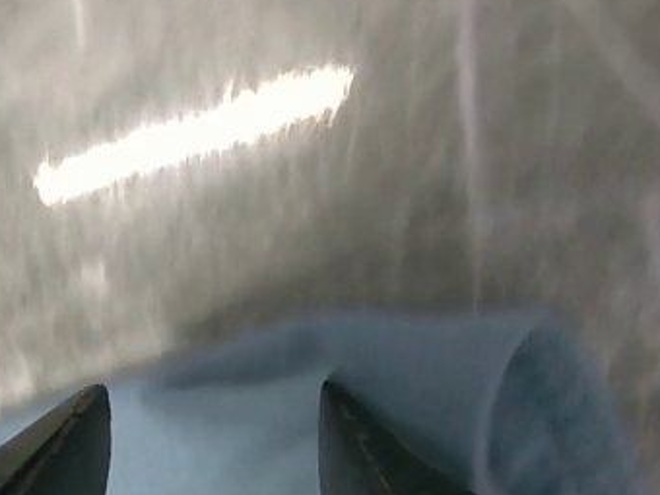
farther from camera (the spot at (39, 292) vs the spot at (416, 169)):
The spot at (39, 292).
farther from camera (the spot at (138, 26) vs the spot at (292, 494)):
The spot at (292, 494).
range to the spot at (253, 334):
15.1 cm.
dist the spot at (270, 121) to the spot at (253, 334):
4.2 cm.
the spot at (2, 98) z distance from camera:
14.9 cm.
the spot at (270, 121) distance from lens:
13.6 cm.
